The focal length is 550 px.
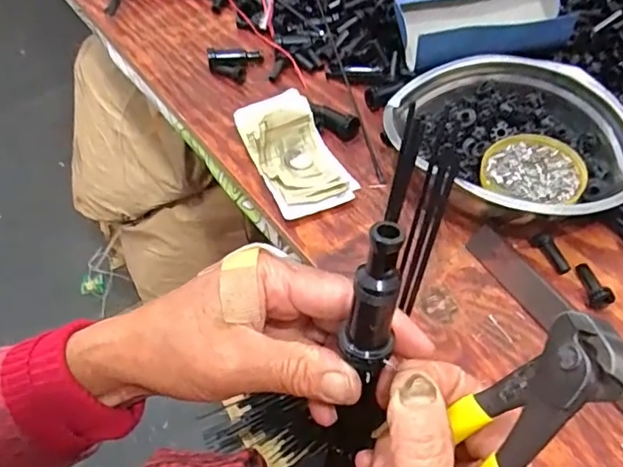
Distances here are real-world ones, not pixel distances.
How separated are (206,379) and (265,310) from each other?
0.131 ft

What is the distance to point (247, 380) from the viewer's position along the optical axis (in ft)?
0.776

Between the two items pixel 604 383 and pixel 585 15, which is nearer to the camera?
pixel 604 383

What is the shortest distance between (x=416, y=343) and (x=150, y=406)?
40.68 inches

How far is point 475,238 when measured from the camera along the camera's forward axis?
1.587 feet

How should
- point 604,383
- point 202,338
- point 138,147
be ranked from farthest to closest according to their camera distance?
point 138,147
point 202,338
point 604,383

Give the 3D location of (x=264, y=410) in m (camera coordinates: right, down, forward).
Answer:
(-0.101, 0.378, 1.171)

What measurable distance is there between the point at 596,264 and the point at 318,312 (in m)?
0.322

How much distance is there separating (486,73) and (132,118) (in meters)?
0.675

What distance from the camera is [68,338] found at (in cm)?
27.3

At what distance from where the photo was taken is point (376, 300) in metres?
0.211

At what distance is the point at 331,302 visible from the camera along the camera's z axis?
250mm

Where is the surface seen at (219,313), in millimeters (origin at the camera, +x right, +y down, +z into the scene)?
(-42, 36, 246)

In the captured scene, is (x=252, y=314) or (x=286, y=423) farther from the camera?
(x=286, y=423)

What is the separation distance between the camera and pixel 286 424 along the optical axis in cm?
116.4

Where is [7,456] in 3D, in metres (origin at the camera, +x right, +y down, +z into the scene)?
(-0.164, 0.120, 0.291)

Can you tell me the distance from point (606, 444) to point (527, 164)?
238 mm

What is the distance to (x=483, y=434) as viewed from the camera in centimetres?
22.8

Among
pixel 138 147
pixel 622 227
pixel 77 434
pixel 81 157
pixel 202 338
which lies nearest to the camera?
pixel 202 338

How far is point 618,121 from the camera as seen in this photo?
0.497 m

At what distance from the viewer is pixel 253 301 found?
0.248m

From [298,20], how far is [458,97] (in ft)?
0.826

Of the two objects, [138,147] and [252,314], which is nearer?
[252,314]
